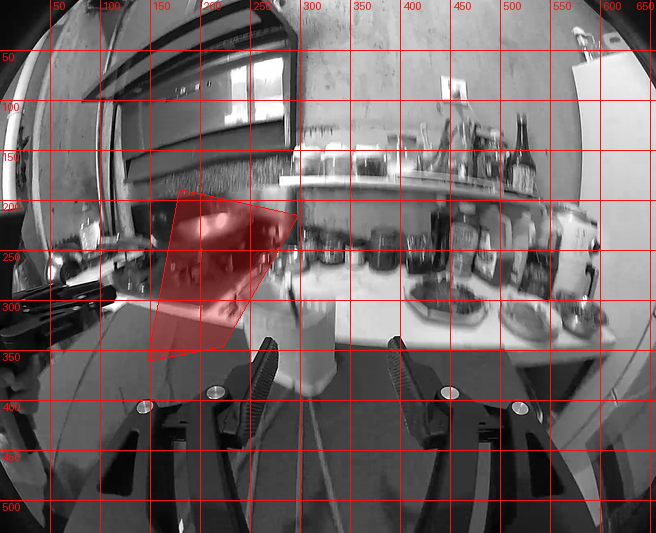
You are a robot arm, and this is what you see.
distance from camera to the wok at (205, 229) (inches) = 33.3
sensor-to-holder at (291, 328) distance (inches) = 12.7
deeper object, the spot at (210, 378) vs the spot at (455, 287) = spot at (455, 287)
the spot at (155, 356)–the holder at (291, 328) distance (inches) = 13.1
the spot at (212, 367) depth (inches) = 15.8
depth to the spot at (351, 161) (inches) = 26.2
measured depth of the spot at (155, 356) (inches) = 16.1
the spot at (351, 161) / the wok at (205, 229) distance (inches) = 22.7
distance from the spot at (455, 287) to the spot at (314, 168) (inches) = 20.5
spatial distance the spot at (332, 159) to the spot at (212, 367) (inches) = 23.7
